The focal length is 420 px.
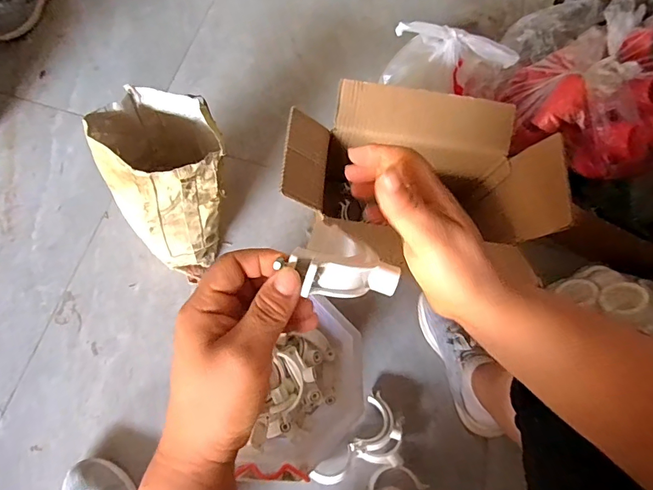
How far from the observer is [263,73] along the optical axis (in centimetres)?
99.6

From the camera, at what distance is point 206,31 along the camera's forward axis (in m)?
1.041

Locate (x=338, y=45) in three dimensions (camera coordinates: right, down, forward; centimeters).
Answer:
(2.9, -52.3, 107.8)

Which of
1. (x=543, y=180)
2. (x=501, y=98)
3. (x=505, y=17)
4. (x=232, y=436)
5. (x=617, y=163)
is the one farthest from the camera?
(x=505, y=17)

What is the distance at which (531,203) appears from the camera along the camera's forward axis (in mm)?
722

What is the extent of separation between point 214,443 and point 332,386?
0.467m

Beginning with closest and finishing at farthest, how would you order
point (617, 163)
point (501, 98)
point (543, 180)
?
point (543, 180) < point (617, 163) < point (501, 98)

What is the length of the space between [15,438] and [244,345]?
2.253 feet

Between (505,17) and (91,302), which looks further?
(505,17)

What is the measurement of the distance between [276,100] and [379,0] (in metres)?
0.486

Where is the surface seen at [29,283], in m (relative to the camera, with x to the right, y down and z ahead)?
(-0.570, 0.075, 0.750)

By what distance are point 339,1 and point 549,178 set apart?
79.5cm

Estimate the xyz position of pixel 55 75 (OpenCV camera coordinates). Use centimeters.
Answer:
(-66.3, -41.4, 93.6)

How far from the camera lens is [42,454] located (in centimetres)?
64.4

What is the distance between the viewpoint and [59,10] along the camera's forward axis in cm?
102.3

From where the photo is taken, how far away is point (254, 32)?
1.053 meters

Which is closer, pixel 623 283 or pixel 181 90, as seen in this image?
pixel 623 283

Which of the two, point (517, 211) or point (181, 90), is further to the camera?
point (181, 90)

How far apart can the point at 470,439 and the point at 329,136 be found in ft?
1.865

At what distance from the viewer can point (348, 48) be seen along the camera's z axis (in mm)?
1078

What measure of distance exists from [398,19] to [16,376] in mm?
1215

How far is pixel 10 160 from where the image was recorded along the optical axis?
2.771 ft

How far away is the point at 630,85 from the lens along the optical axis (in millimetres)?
743
